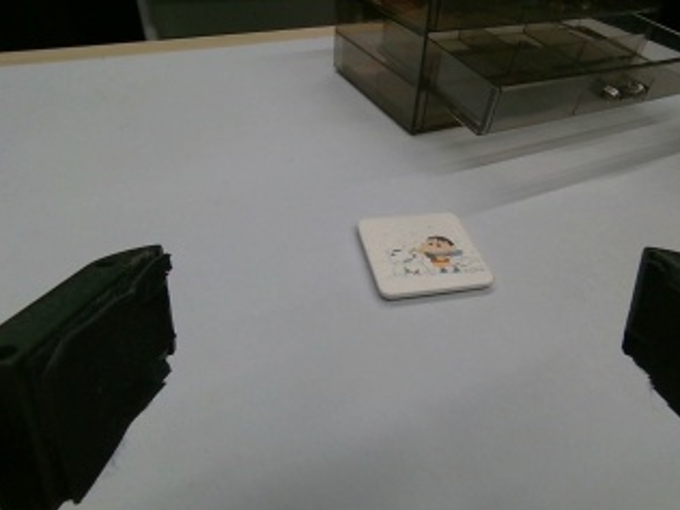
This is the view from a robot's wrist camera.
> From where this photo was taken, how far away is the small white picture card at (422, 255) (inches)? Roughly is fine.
Its depth is about 9 in.
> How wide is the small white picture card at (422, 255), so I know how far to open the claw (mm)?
Around 57 mm, I'd say.
